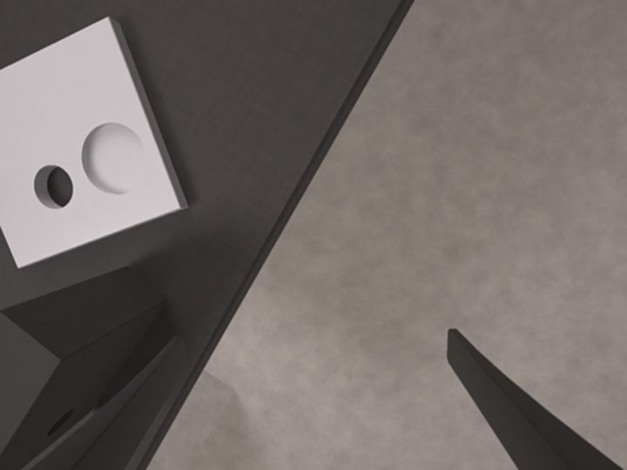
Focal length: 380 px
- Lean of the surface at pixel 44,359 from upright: 90 deg
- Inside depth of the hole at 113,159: 0.4 centimeters
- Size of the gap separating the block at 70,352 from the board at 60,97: 1.9 centimeters
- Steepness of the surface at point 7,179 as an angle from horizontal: 0 deg
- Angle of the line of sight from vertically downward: 12 deg
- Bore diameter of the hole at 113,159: 3.8 centimeters
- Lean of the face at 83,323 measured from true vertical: 0 deg
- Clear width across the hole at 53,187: 2.4 centimeters
